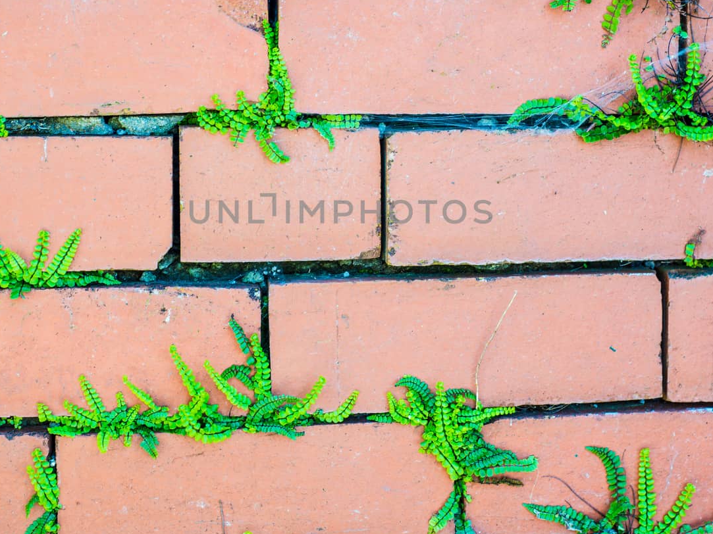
Compute the real length of the small green plant located at [196, 407]. [inches] Round it. Return JSON.
Answer: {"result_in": 7}
What is the Euclidean distance between the orange brick located at [54, 45] and the green fern located at [652, 108] (inches)? Round it. Return JSON.
Answer: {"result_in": 12}
